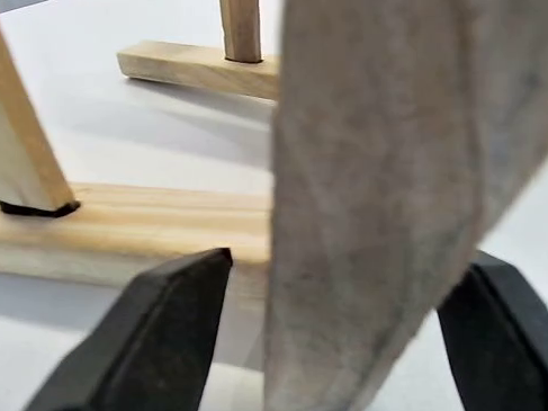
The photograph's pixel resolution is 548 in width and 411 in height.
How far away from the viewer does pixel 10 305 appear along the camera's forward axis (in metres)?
0.14

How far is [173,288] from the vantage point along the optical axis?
0.224ft

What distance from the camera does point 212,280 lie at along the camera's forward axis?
0.274ft

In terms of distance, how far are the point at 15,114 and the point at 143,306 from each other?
3.48 inches

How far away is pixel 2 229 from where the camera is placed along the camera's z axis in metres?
0.13

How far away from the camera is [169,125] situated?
0.854ft

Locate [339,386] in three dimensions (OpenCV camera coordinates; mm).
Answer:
(16, 43, 76)

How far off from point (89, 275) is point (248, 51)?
0.20 meters

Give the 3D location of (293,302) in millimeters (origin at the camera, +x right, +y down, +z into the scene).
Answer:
(4, 19, 65)

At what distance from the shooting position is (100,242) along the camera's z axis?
122 millimetres

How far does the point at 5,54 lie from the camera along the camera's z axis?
111 millimetres

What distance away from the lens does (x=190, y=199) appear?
5.46 inches

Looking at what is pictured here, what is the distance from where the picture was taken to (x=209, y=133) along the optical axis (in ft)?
0.83

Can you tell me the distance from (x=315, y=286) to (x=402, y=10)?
0.04 metres

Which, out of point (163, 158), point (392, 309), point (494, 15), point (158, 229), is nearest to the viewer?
point (494, 15)

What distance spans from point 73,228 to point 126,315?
0.08m

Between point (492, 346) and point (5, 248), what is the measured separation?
15.4 centimetres

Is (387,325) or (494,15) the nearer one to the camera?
(494,15)

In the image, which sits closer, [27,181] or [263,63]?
[27,181]

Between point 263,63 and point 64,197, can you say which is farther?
point 263,63

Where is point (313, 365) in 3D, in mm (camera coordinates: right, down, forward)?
(9, 36, 74)

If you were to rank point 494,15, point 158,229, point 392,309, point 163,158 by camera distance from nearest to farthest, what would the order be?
1. point 494,15
2. point 392,309
3. point 158,229
4. point 163,158
